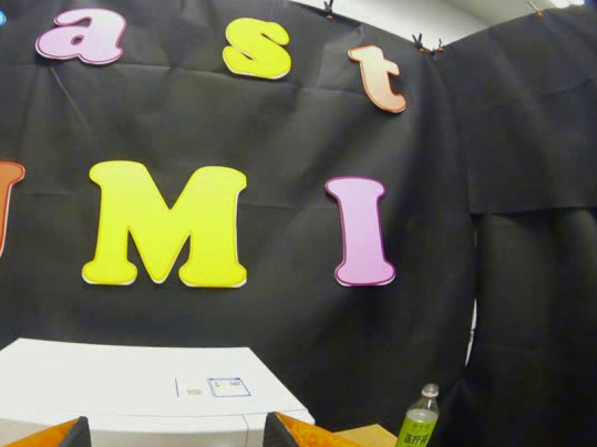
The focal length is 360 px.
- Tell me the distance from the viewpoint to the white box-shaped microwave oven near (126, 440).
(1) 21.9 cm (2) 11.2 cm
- (1) 21.9 cm
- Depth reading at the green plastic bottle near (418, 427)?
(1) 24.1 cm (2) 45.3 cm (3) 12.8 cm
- (2) 45.3 cm
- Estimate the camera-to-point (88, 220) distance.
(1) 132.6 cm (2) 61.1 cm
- (2) 61.1 cm
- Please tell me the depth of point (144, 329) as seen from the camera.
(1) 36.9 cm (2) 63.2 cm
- (2) 63.2 cm
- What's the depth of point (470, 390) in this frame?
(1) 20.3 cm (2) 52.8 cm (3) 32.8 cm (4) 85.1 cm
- (4) 85.1 cm
